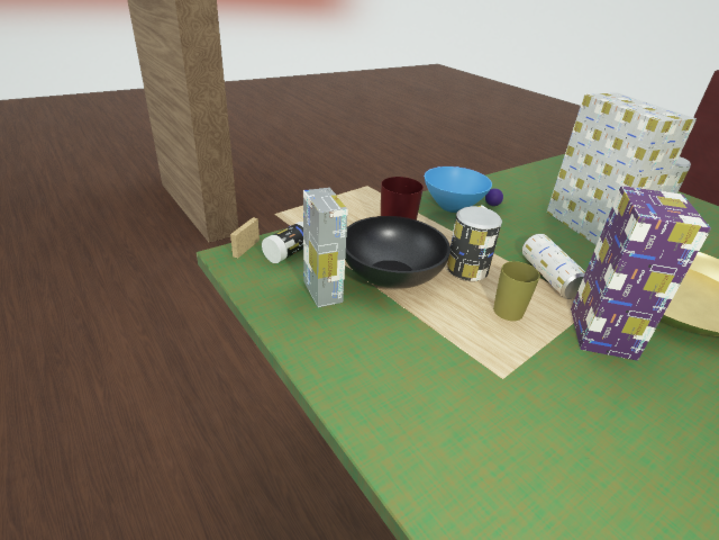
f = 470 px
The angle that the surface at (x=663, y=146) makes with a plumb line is 0°.
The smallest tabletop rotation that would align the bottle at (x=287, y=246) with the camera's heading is 35°.
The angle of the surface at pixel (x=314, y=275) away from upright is 0°.
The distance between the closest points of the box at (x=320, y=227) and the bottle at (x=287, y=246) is 5.6 cm.
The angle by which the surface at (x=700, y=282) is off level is 0°.
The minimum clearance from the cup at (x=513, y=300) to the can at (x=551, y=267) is 7.2 cm.
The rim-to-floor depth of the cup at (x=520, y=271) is 7.1 cm.
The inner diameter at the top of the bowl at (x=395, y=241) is 17.2 cm.
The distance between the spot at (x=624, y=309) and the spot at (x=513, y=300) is 14.3 cm.
